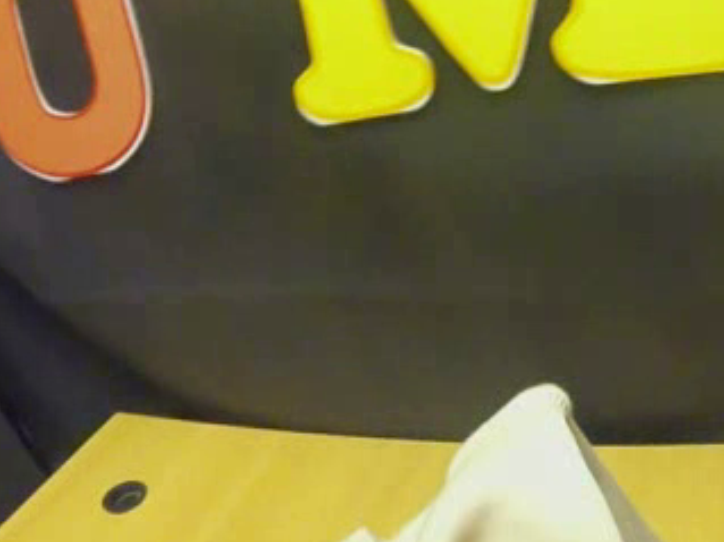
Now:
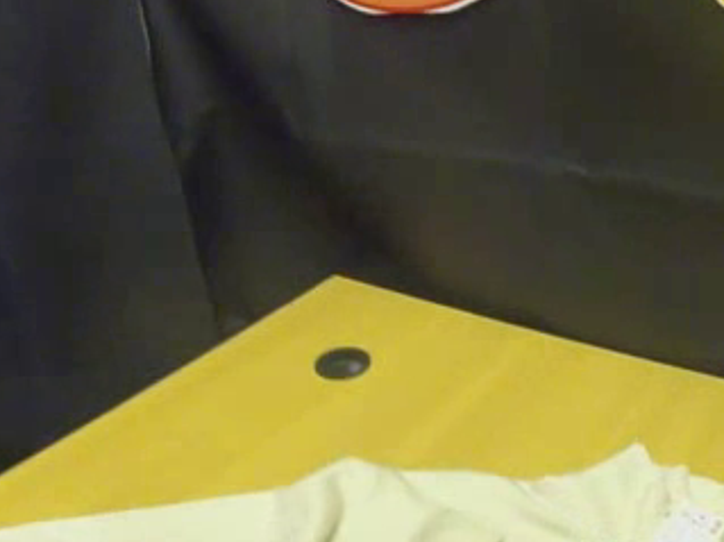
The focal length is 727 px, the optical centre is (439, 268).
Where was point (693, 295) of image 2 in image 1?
[393, 376]
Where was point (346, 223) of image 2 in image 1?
[111, 364]
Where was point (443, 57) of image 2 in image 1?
[126, 209]
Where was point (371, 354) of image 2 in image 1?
[146, 484]
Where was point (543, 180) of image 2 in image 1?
[233, 301]
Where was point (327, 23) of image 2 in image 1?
[30, 195]
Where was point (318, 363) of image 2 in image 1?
[106, 500]
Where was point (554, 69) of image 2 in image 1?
[204, 203]
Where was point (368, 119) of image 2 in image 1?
[85, 271]
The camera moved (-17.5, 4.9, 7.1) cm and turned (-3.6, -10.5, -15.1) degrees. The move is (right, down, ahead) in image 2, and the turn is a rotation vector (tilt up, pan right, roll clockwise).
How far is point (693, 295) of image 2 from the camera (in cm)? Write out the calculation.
In image 1: (393, 376)
Lens distortion: too large to triangulate
Depth ≈ 64.4 cm
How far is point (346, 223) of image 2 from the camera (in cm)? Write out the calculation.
In image 1: (111, 364)
Lens distortion: too large to triangulate
Depth ≈ 87.7 cm
